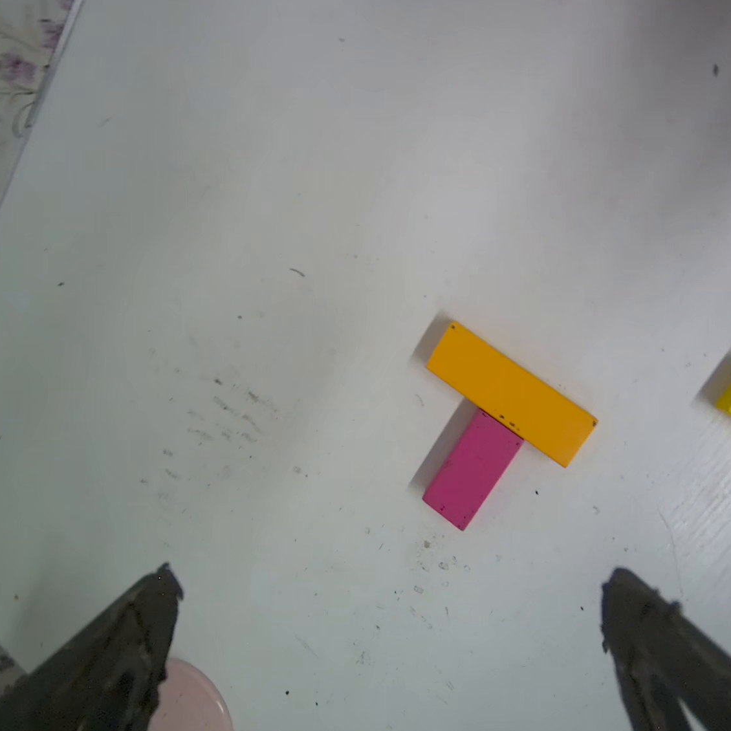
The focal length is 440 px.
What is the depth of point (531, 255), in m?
0.242
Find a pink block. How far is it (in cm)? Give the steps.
Location: (488, 444)
Edge pixels: (443, 516), (501, 423)
Size in pixels = √((501 − 443)² + (516 − 423)²) = 110 px
Actual size ≈ 5.9 cm
Distance = focal length × actual size / size in pixels = 440 × 5.9 / 110 = 23.6 cm
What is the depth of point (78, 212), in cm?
31.8
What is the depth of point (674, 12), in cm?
22.0
